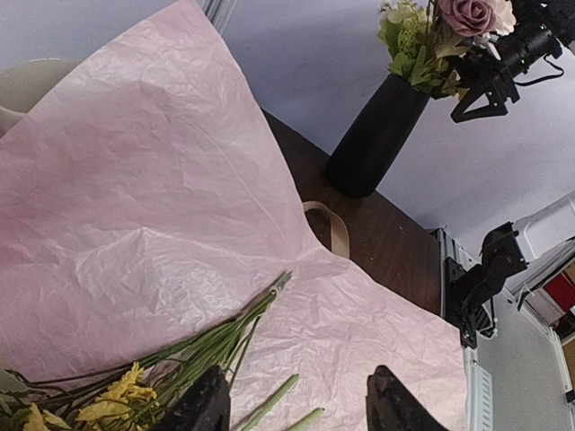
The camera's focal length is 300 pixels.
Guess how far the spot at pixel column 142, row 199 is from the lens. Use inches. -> 8.3
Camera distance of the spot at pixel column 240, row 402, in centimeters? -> 20.3
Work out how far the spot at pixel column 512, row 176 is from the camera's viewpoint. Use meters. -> 0.521
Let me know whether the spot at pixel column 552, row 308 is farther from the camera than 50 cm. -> yes
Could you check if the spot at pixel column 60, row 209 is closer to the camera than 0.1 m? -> no
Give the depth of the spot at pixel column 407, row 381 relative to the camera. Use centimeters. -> 29.1
